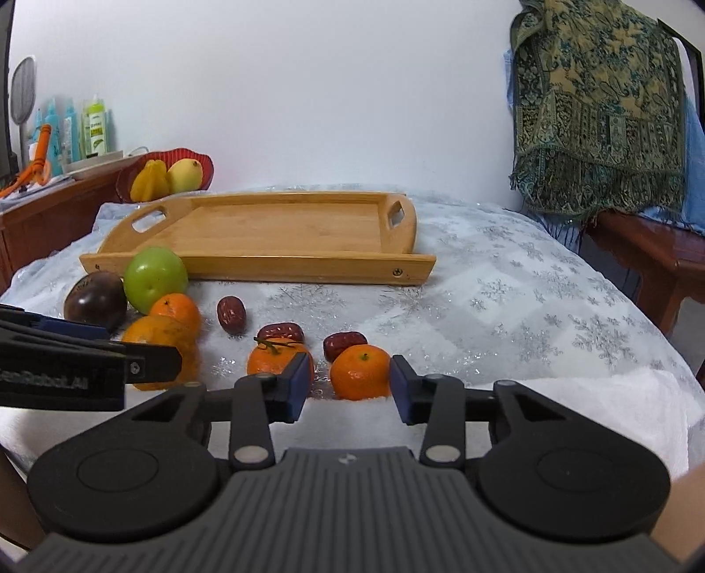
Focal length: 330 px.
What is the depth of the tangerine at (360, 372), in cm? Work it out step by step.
Physical size ≈ 3.1 cm
Endpoints: (360, 344), (360, 399)
Size in the image = 399 - 344 = 55 px
Distance = focal length × physical size / size in the image = 330 × 3.1 / 55 = 18.6 cm
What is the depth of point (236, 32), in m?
0.620
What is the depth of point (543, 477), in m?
0.044
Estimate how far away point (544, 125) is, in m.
0.556
